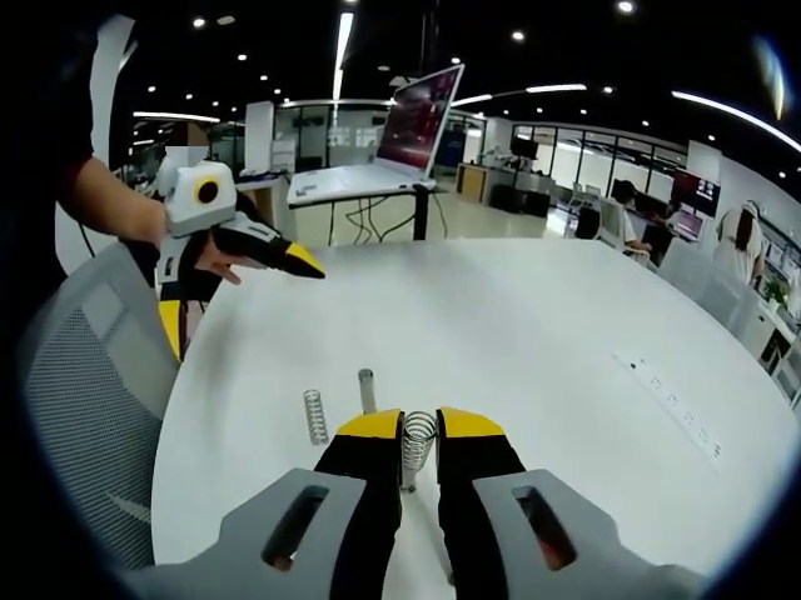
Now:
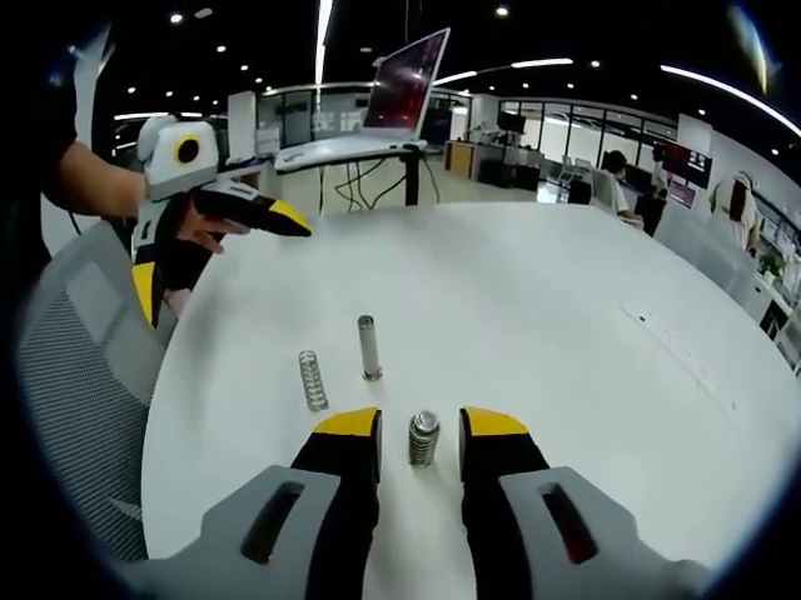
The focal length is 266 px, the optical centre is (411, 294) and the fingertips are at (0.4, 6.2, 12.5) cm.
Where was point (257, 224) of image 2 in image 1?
[274, 264]
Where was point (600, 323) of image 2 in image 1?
[589, 371]
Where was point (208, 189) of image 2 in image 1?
[227, 227]
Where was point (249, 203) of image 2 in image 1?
[267, 244]
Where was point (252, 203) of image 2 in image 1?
[269, 244]
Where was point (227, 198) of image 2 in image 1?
[245, 237]
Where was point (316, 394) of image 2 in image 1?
[318, 429]
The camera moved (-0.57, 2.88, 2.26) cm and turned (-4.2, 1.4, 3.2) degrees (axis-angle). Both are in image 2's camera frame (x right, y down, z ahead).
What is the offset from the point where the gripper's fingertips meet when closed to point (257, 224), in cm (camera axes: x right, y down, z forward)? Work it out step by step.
Match in image 1: (274, 264)
Lens distortion: too large to triangulate
Depth by eye ≈ 21.3 cm
Right of the camera ≈ -14.5 cm
Down from the camera ≈ -6.6 cm
From the fingertips = (right, down, depth) − fingertips = (-14.5, -6.6, 21.3) − (0.4, 6.2, 12.5) = (-14.9, -12.8, 8.8) cm
Is that point where the fingertips would close? no
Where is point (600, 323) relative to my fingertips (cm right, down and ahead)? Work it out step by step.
Match in image 1: (589, 371)
Lens distortion: large, but it has little effect on this depth
Without the rotation = (589, 371) rotated by (4.2, -1.4, -3.2) degrees = (580, 340)
Shift in x = 580 − 600 = -20 px
Pixels from centre = 580 − 411 = 169 px
Depth = (focal length × move right − pixels from centre × move ahead) / shift = (266 × (-0.57) − 169 × 2.26) / (-20) = (-151.62 − 381.94) / (-20) = -533.56 / (-20) = 26.7 cm
Right of the camera ≈ 23.3 cm
Down from the camera ≈ 3.5 cm
From the fingertips = (right, down, depth) − fingertips = (23.3, 3.5, 26.7) − (0.4, 6.2, 12.5) = (22.9, -2.7, 14.2) cm
Is that point where the fingertips would close? no
